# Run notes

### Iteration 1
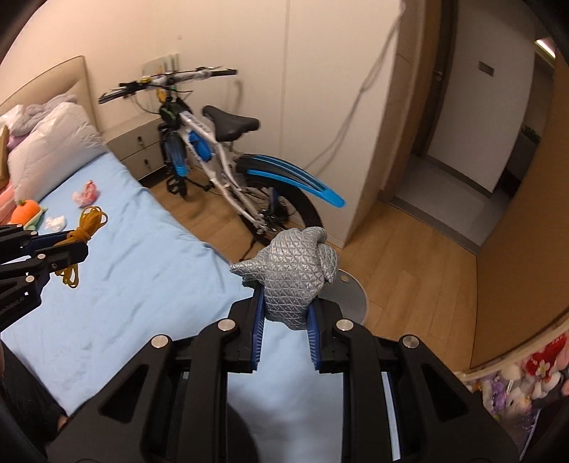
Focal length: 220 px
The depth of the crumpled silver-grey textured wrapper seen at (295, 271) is 0.095 meters.

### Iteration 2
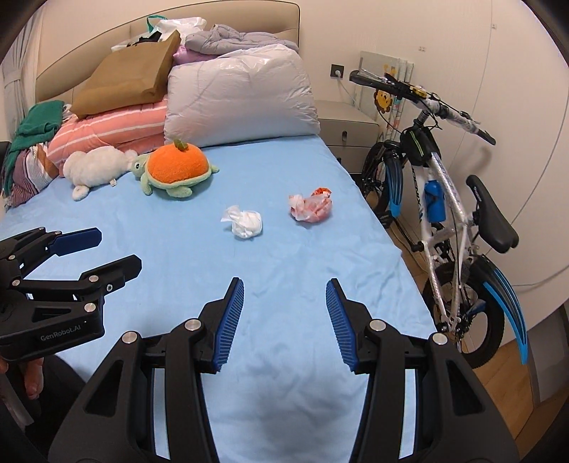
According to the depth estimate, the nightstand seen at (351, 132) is 1.042 meters from the camera.
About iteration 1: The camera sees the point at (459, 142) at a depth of 1.547 meters.
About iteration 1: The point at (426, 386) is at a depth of 0.041 meters.
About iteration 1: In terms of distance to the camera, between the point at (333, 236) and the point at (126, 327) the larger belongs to the point at (333, 236).
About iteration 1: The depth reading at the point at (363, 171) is 0.738 meters.
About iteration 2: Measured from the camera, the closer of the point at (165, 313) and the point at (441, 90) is the point at (165, 313).
